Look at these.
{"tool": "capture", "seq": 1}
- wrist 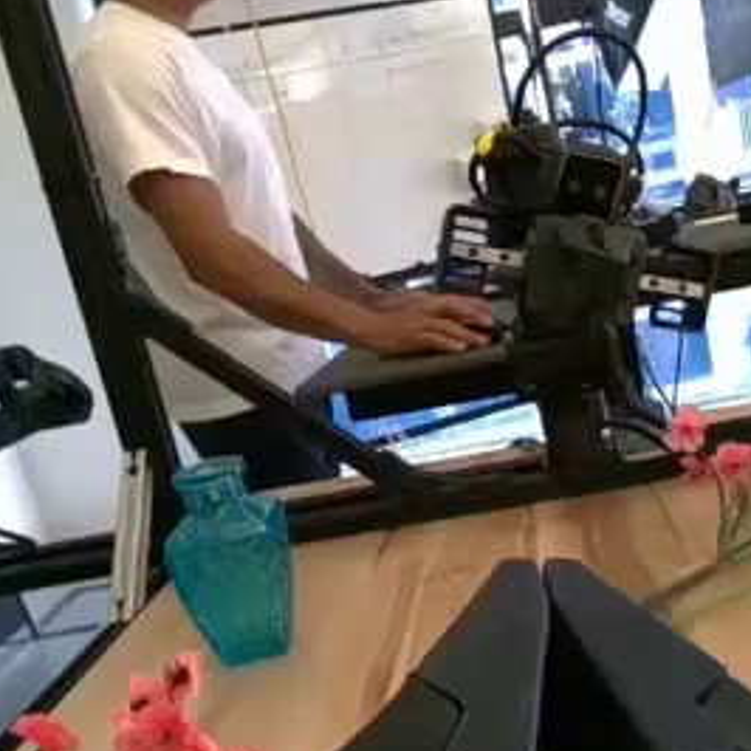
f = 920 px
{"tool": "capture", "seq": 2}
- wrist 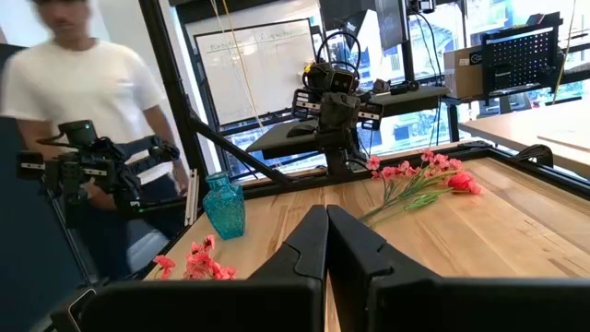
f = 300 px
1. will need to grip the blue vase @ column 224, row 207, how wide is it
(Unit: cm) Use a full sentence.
Edge to edge, the blue vase @ column 224, row 207 spans 7.8 centimeters.
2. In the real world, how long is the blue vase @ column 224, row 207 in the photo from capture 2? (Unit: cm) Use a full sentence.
Along its longest axis, the blue vase @ column 224, row 207 in the photo from capture 2 measures 13.2 centimeters.
